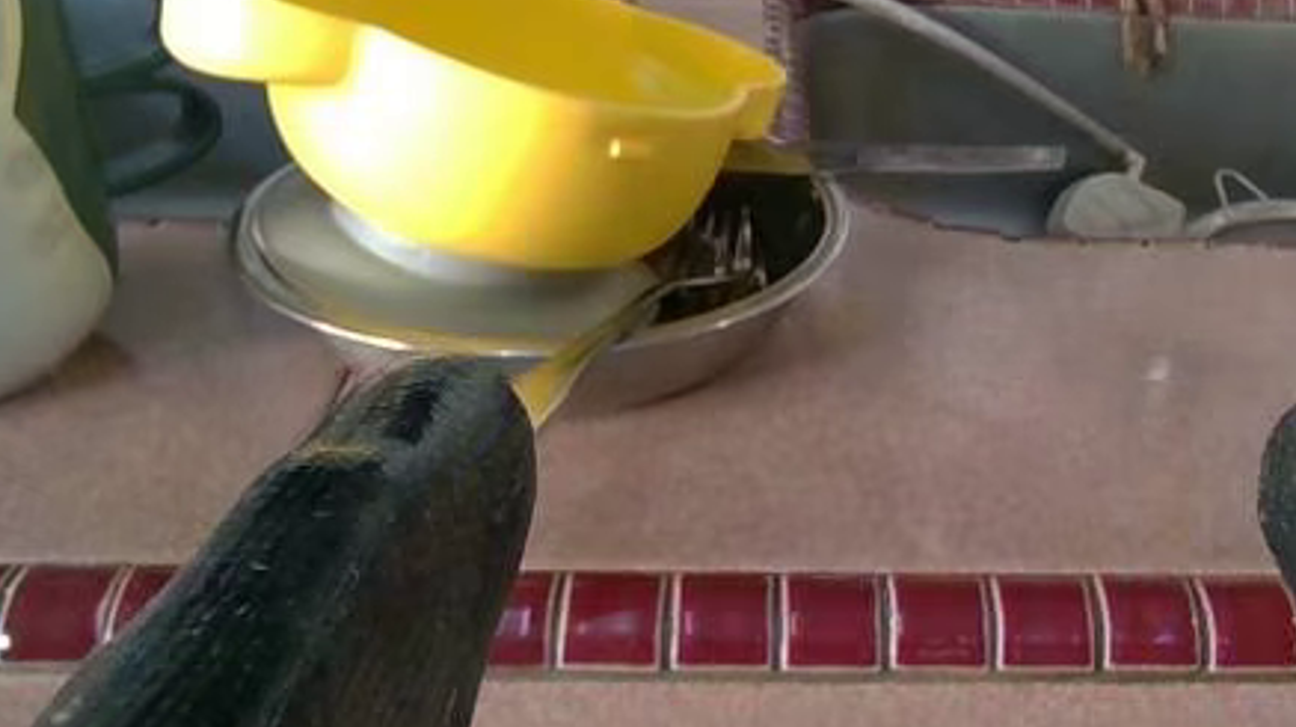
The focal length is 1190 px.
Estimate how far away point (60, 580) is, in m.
0.211
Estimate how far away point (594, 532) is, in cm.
22.8
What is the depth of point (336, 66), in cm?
22.5
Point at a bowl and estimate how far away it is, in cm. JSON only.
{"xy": [496, 111], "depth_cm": 22.7}
